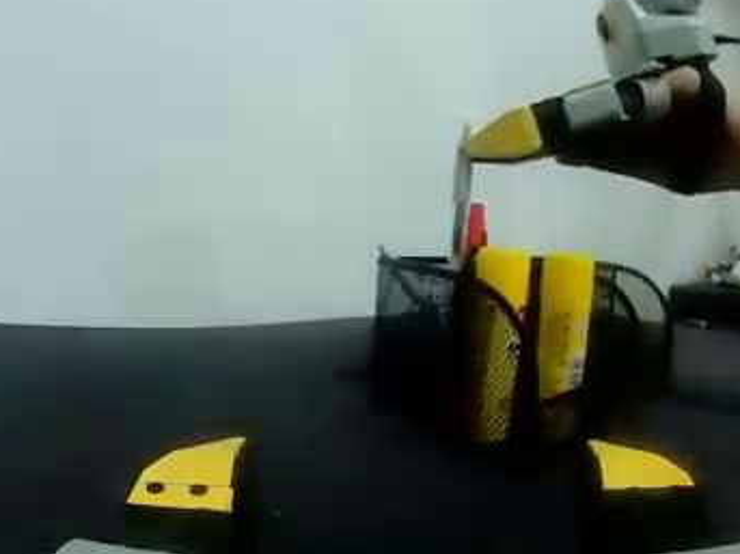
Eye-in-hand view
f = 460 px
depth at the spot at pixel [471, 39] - 62.7cm
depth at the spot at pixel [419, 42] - 57.9cm
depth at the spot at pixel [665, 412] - 26.6cm
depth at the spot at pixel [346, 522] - 16.5cm
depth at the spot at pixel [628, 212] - 92.8cm
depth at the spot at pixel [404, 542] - 15.3cm
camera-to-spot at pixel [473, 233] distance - 25.7cm
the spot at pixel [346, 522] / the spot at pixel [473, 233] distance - 17.0cm
